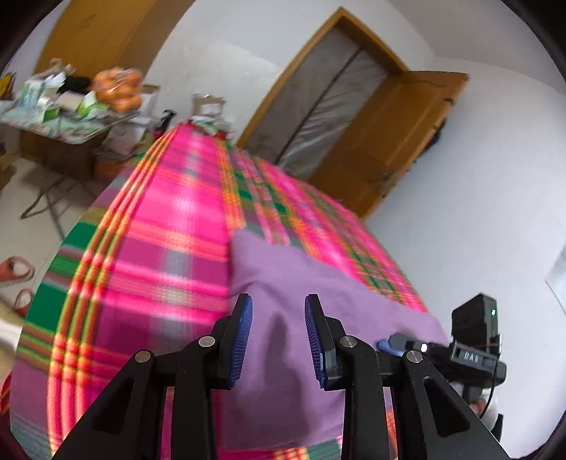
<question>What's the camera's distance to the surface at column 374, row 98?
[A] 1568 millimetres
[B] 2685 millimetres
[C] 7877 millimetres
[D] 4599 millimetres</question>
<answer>[A] 1568 millimetres</answer>
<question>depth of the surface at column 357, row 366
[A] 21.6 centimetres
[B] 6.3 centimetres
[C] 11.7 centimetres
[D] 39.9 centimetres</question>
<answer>[B] 6.3 centimetres</answer>
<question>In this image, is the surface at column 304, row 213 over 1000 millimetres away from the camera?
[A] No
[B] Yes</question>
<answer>[A] No</answer>
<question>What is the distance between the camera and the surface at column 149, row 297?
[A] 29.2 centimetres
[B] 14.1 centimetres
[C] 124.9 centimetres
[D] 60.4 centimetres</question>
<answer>[B] 14.1 centimetres</answer>
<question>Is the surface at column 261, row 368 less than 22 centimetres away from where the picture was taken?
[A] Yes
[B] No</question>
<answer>[A] Yes</answer>
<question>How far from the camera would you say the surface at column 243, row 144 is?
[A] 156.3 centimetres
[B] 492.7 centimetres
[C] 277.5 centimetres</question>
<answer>[A] 156.3 centimetres</answer>
